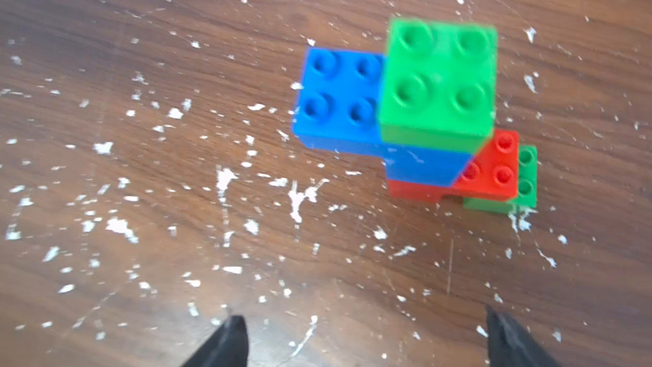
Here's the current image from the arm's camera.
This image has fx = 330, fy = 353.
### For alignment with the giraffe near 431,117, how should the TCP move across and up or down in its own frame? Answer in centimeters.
2.0 right, then 5.3 up

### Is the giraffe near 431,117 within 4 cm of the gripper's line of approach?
no

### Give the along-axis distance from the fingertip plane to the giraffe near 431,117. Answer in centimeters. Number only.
2.6

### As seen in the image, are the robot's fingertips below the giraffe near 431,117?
yes

